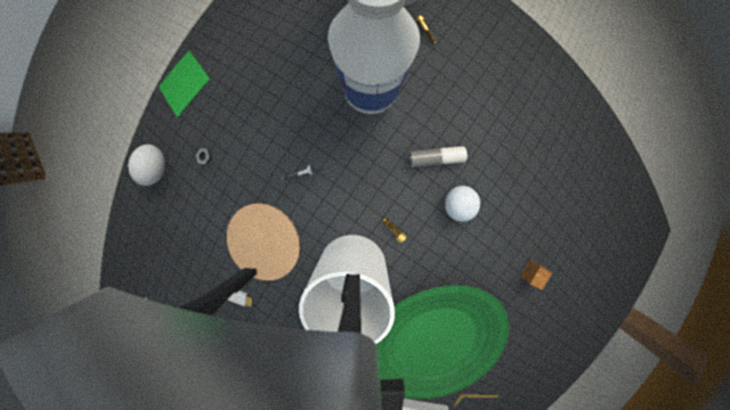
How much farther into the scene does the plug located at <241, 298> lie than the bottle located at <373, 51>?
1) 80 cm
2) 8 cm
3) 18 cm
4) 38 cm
3
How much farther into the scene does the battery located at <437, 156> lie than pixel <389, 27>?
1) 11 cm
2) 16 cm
2
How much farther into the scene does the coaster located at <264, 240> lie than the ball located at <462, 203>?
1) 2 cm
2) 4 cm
2
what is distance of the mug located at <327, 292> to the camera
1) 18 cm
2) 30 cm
2
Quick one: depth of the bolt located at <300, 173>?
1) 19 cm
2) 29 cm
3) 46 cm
2
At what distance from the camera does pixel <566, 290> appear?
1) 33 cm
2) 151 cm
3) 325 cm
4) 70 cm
1
